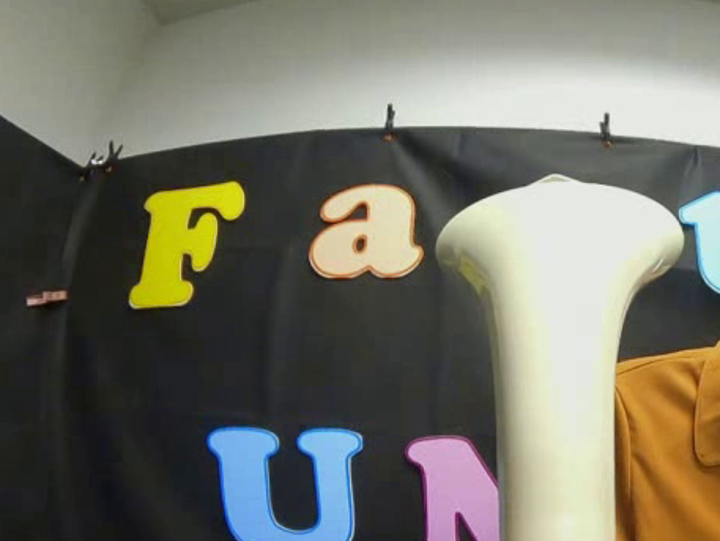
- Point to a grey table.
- no grey table in view
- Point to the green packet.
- no green packet visible
- Locate the garment steamer with one point.
- <553, 443>
- Between the spot at pixel <293, 164> and the spot at pixel <295, 382>, how far is it? No need to be exact. Write numbers in words.
- fifty-six centimetres
